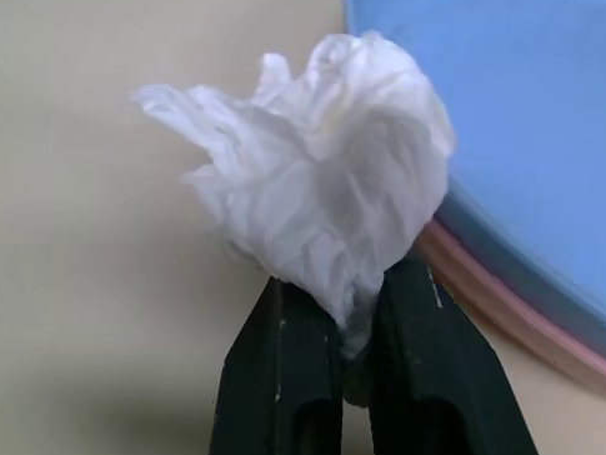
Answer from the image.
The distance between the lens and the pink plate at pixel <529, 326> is 103mm.
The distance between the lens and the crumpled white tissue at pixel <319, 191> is 73mm.
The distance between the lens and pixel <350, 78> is 81mm.
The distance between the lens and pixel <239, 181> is 75mm.
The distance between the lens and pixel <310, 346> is 63mm.
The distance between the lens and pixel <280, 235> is 71mm.
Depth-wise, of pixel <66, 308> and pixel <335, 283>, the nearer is pixel <335, 283>.
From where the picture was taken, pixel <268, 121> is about 79mm away.
